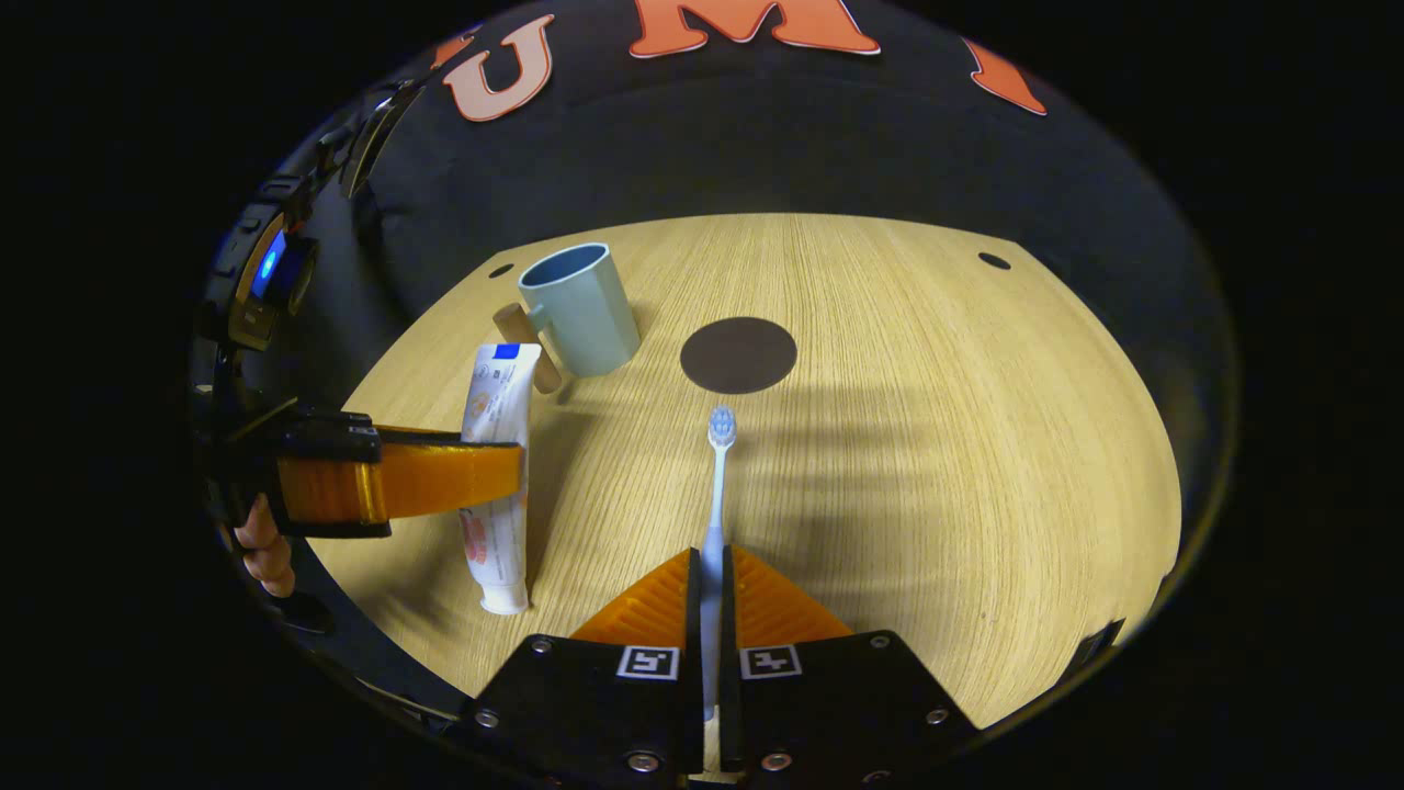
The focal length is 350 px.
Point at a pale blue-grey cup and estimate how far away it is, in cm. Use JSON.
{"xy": [573, 289], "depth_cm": 20.7}
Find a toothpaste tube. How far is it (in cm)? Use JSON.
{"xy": [499, 391], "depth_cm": 15.0}
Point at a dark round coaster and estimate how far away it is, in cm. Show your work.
Pixel: (738, 352)
Edge pixels: (680, 355), (796, 355)
Size in pixels = 796 − 680 = 116 px
True size ≈ 8.8 cm
Distance = focal length × true size ÷ size in pixels = 350 × 8.8 ÷ 116 = 26.6 cm
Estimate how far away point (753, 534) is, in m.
0.17
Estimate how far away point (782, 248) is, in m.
0.38
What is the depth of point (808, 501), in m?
0.17
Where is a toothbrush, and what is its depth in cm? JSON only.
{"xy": [724, 420], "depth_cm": 17.7}
